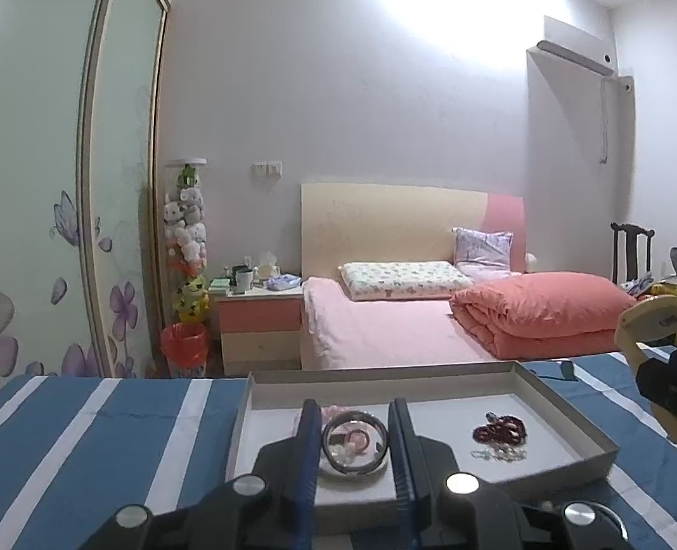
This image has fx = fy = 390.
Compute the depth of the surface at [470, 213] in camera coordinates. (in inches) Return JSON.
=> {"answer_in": 93.0}
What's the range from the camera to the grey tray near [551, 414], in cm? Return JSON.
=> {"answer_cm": 35.5}
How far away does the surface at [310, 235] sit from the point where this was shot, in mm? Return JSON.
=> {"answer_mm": 2251}
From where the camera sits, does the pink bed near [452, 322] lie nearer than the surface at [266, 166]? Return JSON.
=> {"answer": true}
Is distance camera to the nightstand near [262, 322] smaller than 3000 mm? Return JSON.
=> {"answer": true}
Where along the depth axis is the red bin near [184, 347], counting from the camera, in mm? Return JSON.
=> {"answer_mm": 1842}
